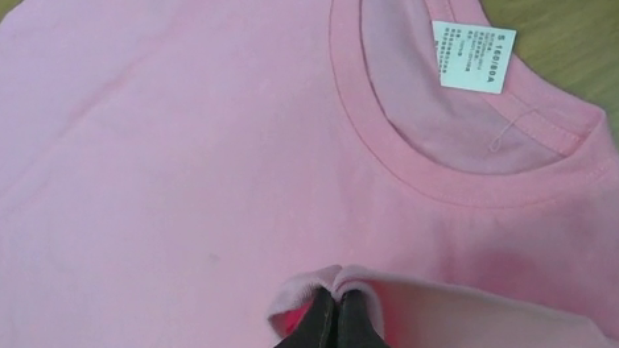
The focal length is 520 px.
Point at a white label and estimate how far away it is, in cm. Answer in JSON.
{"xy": [475, 52], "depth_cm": 25.3}
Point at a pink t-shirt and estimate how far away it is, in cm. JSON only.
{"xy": [207, 117], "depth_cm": 32.8}
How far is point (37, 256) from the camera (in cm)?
41.5
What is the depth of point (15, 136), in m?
0.414
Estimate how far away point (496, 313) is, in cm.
21.7
